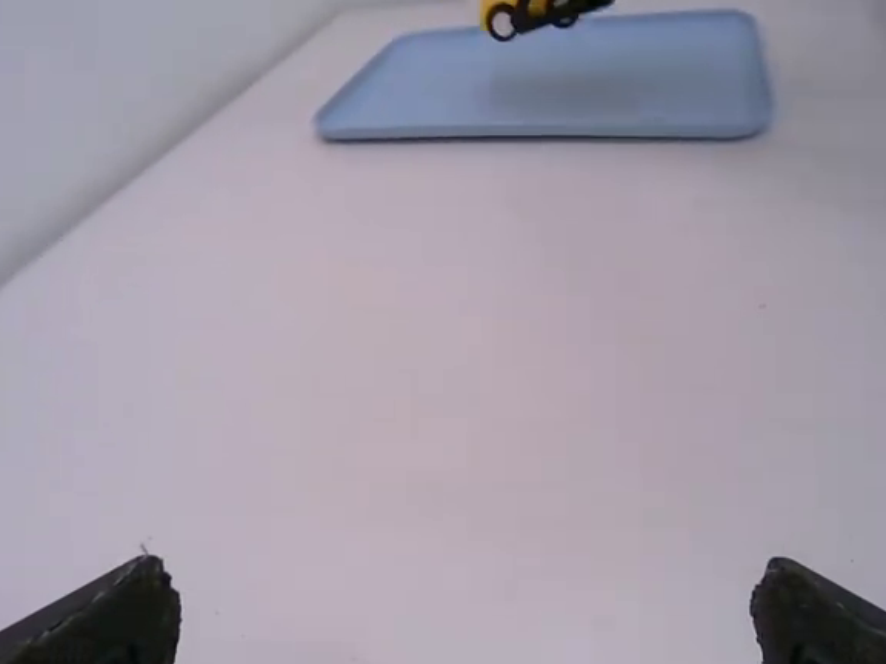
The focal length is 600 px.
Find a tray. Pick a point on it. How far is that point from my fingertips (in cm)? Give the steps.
Where the fingertips would meet: at (459, 592), depth ≈ 9.5 cm
Tray: at (628, 109), depth ≈ 48.5 cm
Ahead = object depth - fingertip depth = 48.5 - 9.5 = 39.0 cm
Right of the fingertips ≈ 13.9 cm
Down from the fingertips ≈ -25.0 cm
Distance = √(ahead² + right² + down²) = √(39.0² + 13.9² + (-25.0)²) = 48.4 cm
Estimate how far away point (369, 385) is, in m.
0.302
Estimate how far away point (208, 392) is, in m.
0.313
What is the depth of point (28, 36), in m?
0.448
